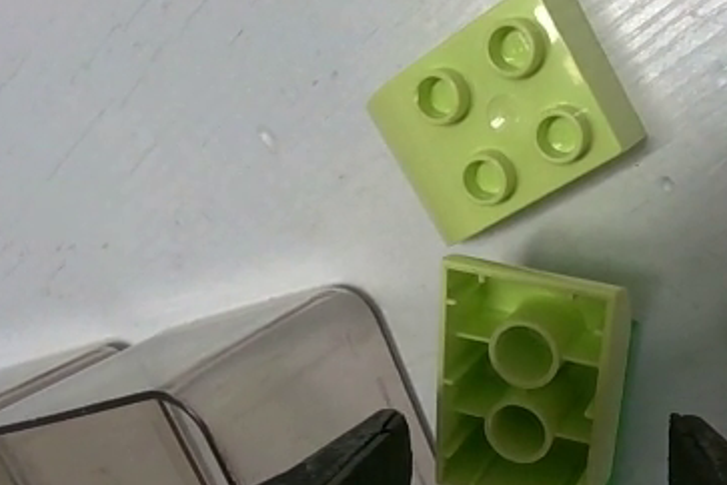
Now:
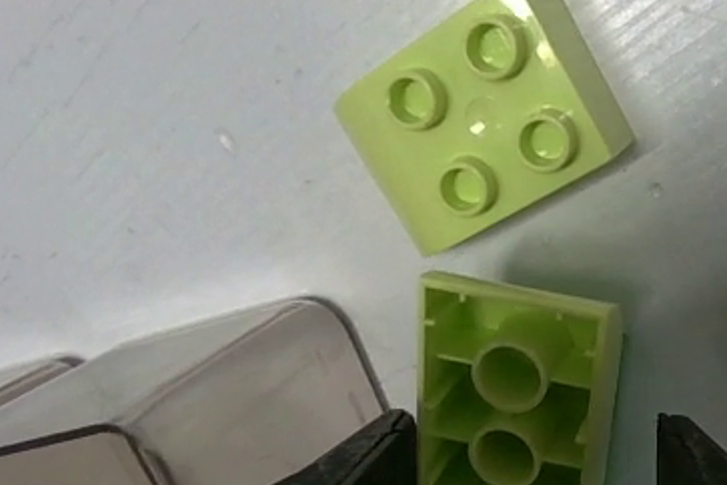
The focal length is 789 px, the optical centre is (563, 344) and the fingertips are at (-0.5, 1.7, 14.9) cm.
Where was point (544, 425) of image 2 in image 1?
[557, 402]
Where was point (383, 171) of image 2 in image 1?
[411, 164]
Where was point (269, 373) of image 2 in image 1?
[301, 354]
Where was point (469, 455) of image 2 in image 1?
[485, 430]
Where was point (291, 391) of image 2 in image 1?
[321, 371]
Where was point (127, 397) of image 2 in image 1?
[167, 375]
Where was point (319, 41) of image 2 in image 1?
[354, 44]
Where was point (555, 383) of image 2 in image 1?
[567, 361]
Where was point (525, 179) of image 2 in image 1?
[542, 170]
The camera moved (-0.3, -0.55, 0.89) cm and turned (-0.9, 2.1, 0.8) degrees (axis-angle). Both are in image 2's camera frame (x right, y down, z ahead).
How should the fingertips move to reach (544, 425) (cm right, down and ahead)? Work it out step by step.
Same point in image 1: (557, 402)
Lens distortion: small
Corrected for the turn = (557, 402) rotated by (0.9, -2.1, -0.8) degrees = (529, 390)
Parallax in y = 390 - 425 = -35 px
Pixels from centre = 390 - 344 = 46 px
Depth = (focal length · move down - pixels from centre · move ahead) / parallax = (789 · (-0.55) - 46 · 0.89) / (-35) = (-433.95 - 40.94) / (-35) = -474.89 / (-35) = 13.6 cm
Right of the camera = (x - centre x) · depth / focal length = (544 - 563) · 13.6 / 789 = -0.3 cm
Down from the camera = (y - centre y) · depth / focal length = (425 - 344) · 13.6 / 789 = 1.4 cm
Offset = (right, down, depth) - fingertips = (-0.3, 1.4, 13.6) - (-0.5, 1.7, 14.9) = (0.2, -0.3, -1.3) cm
Between the fingers? maybe
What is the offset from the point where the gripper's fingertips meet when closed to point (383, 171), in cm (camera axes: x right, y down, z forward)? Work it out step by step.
Same point in image 1: (411, 164)
Lens distortion: small
Corrected for the turn = (411, 164) rotated by (0.9, -2.1, -0.8) degrees = (378, 152)
Parallax in y = 152 - 171 = -19 px
Pixels from centre = 152 - 344 = -192 px
Depth = (focal length · move down - pixels from centre · move ahead) / parallax = (789 · (-0.55) - (-192) · 0.89) / (-19) = (-433.95 - (-170.88)) / (-19) = -263.07 / (-19) = 13.8 cm
Right of the camera = (x - centre x) · depth / focal length = (383 - 563) · 13.8 / 789 = -3.1 cm
Down from the camera = (y - centre y) · depth / focal length = (171 - 344) · 13.8 / 789 = -3.0 cm
Offset = (right, down, depth) - fingertips = (-3.1, -3.0, 13.8) - (-0.5, 1.7, 14.9) = (-2.6, -4.7, -1.1) cm
Between the fingers? no
